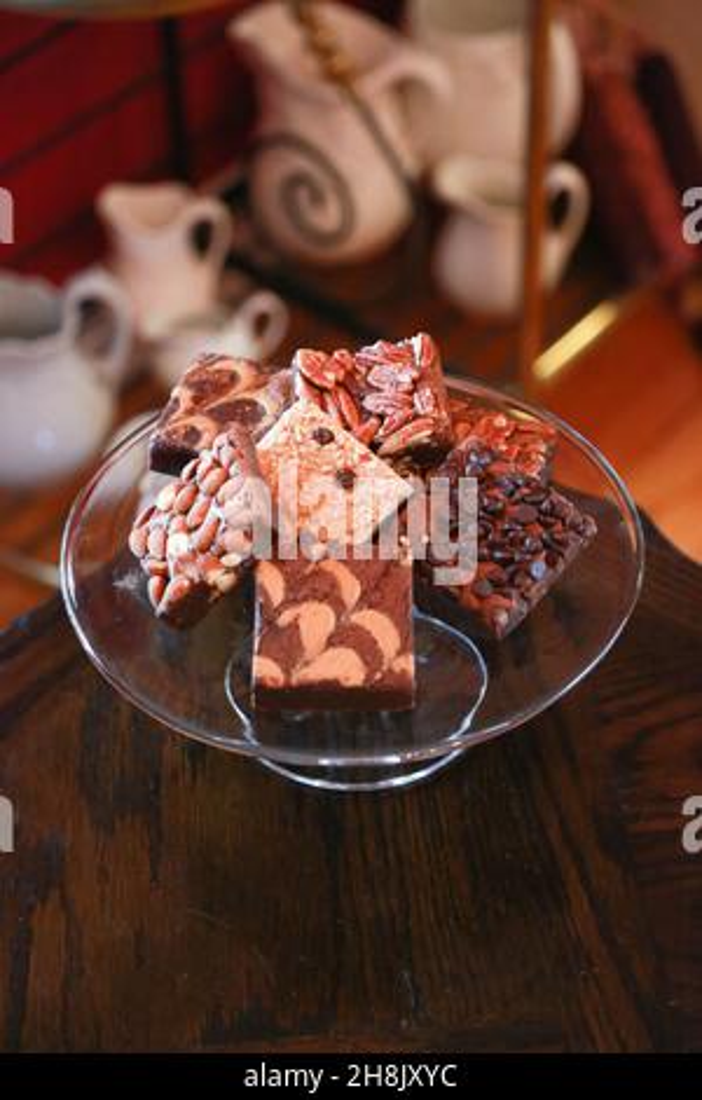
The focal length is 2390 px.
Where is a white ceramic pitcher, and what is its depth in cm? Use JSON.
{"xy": [499, 230], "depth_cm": 178.5}
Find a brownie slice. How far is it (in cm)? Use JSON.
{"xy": [200, 530], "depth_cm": 108.2}
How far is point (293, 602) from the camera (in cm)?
106.6
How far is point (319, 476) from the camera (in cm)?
108.0
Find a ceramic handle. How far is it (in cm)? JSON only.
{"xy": [101, 324], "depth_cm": 175.6}
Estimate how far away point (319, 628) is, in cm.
106.6
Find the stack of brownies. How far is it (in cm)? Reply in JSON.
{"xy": [345, 513], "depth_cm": 107.3}
